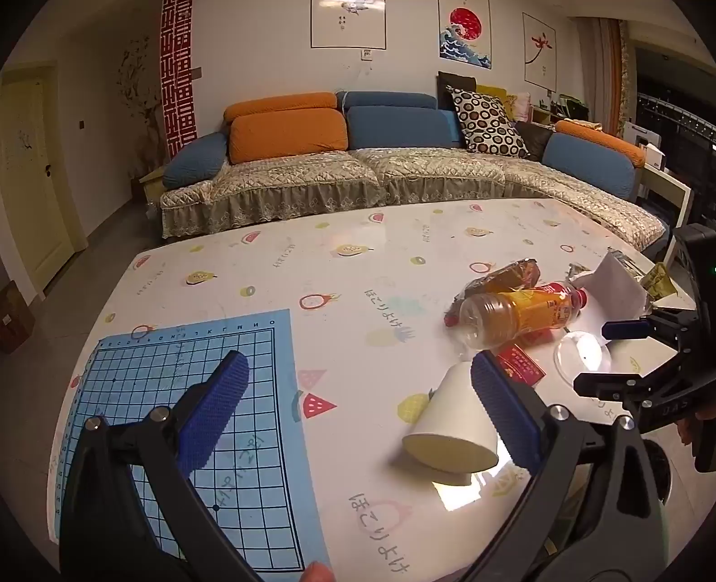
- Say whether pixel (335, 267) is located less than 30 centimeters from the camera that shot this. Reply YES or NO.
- NO.
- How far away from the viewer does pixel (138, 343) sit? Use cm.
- About 32.2 centimeters.
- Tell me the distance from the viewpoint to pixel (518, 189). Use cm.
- About 126.6 centimeters.
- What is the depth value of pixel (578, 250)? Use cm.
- About 51.7 centimeters.
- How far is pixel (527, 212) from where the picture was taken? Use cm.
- About 69.3 centimeters.
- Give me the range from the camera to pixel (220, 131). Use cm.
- About 163.1 centimeters.
